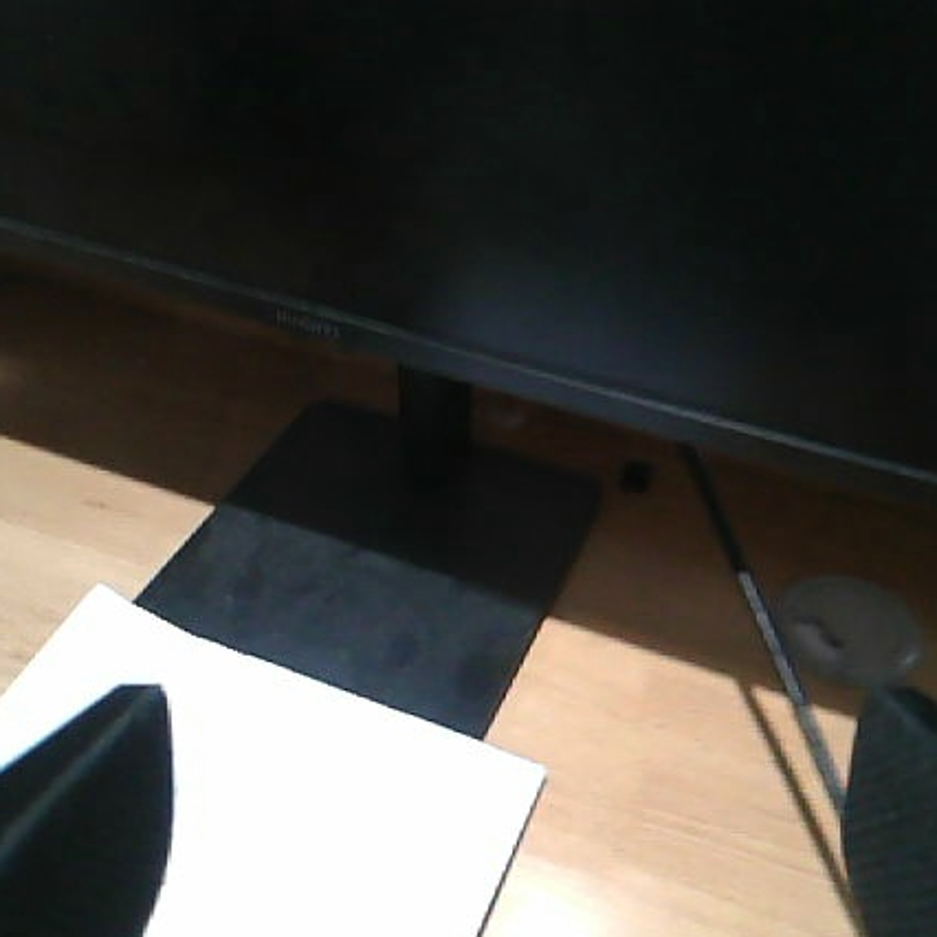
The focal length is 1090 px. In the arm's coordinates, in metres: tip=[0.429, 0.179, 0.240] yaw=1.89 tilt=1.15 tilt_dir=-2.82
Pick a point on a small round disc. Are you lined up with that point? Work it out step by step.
Small round disc: pixel (854, 627)
Spot straight below the gripper: below the picture
Offset right in the picture ≈ 0.167 m
Offset up in the picture ≈ 0.246 m
Picture right, in the arm's axes = (cos(yaw), sin(yaw)) = (cos(1.89), sin(1.89)) = (-0.314, 0.949)
Picture up, in the arm's axes = (-sin(yaw), cos(yaw)) = (-0.949, -0.314)
Move = offset right * picture right + offset up * picture up = 0.167 * (-0.314, 0.949) + 0.246 * (-0.949, -0.314) = (-0.286, 0.081) m
New position = tip + move = (0.429, 0.179) + (-0.286, 0.081) = (0.143, 0.260) m
Distance to move = sqrt((-0.286)^2 + 0.081^2) = 0.297 m
Lined up (within 0.02 m)? 0.297 >= 0.02, so no
